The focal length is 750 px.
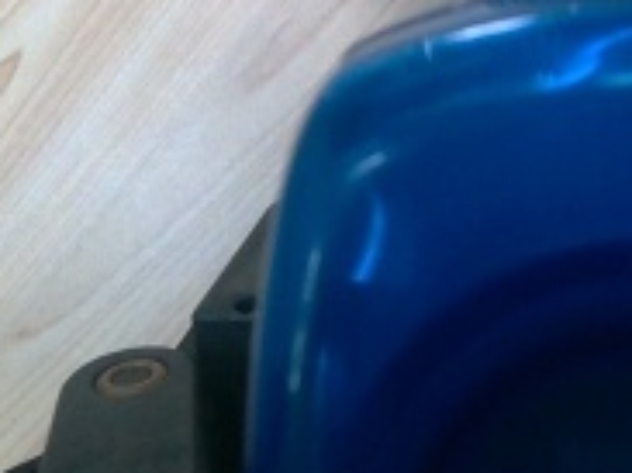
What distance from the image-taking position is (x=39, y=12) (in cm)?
21.6

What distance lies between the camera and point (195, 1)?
0.205 m

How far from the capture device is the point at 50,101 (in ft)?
0.707

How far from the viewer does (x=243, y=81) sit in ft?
0.663

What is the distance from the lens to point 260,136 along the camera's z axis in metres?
0.201

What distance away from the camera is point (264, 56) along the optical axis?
0.201 metres

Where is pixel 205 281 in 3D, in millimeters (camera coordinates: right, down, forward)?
(-27, 12, 205)

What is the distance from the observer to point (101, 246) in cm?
21.2

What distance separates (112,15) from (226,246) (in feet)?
0.226

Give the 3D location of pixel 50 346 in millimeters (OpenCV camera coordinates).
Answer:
(-69, 29, 216)

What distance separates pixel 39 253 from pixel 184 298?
1.64 inches

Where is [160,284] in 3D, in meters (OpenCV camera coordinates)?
(-0.039, 0.013, 0.208)

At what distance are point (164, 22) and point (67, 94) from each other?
0.032m

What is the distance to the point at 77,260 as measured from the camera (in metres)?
0.214

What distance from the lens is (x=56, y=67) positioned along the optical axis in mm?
215

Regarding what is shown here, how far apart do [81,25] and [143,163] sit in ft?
0.134

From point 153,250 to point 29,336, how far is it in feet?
0.136
